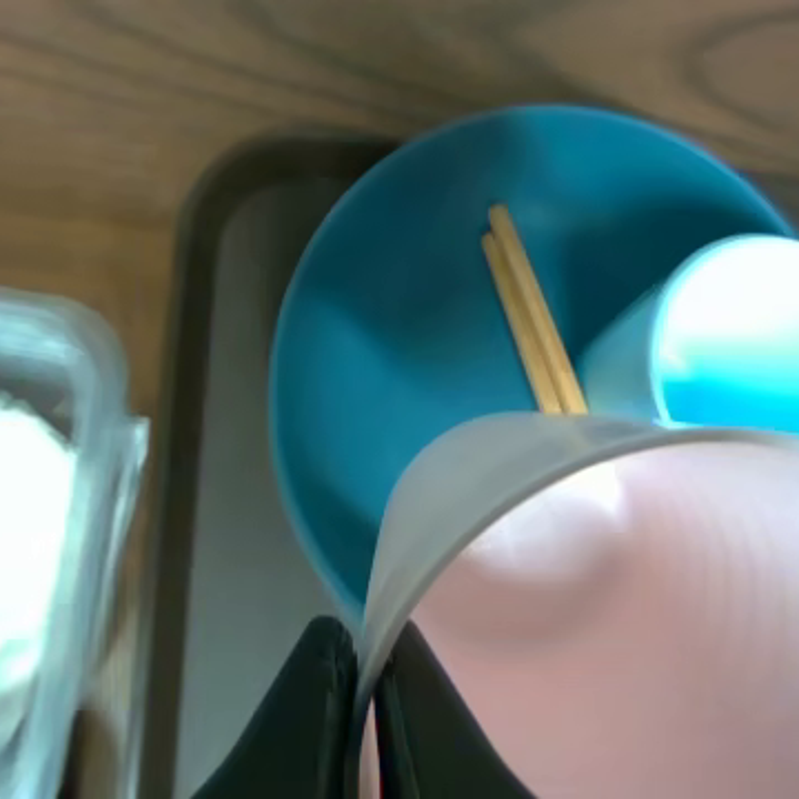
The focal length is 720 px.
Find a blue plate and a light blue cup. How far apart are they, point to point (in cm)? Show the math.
Blue plate: pixel (396, 365), depth ≈ 27.5 cm
Light blue cup: pixel (760, 347), depth ≈ 23.5 cm
Difference across the image ≈ 11.7 cm
Depth difference = 27.5 - 23.5 = 4.0 cm
Total distance = sqrt(difference across the image^2 + depth difference^2) = sqrt(11.7^2 + 4.0^2) = 12.4 cm
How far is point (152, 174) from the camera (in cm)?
27.9
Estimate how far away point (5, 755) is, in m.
0.24
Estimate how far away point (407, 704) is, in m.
0.07
